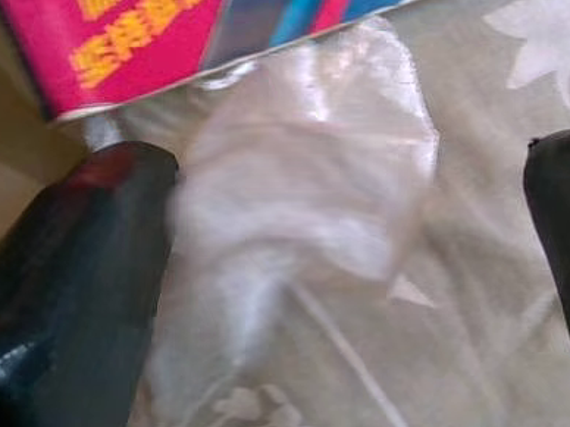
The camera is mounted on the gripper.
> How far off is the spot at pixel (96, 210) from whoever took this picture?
About 74 millimeters from the camera.
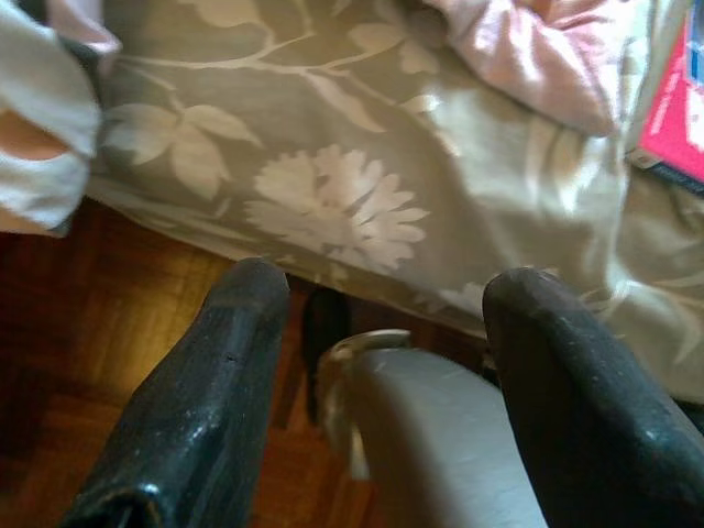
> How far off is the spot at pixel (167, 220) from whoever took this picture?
About 335 millimeters from the camera.
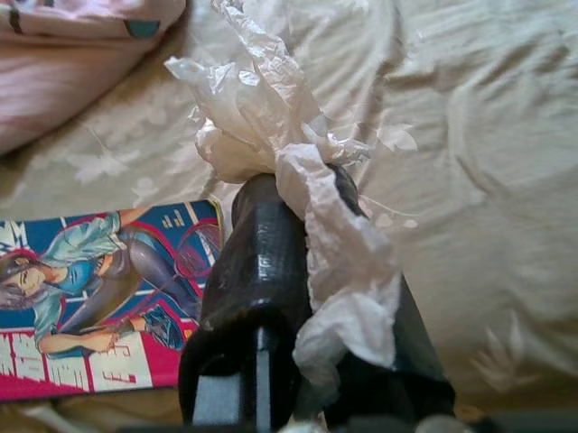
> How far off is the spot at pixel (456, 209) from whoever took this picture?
About 316 millimeters from the camera.
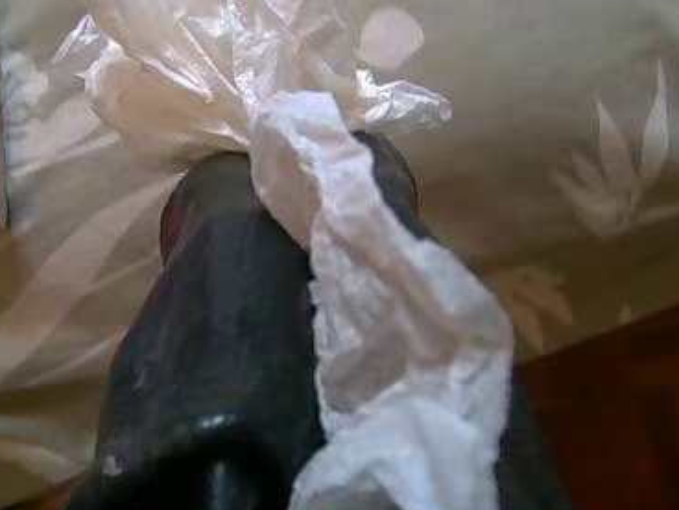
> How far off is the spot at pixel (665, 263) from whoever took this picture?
About 316 millimeters from the camera.
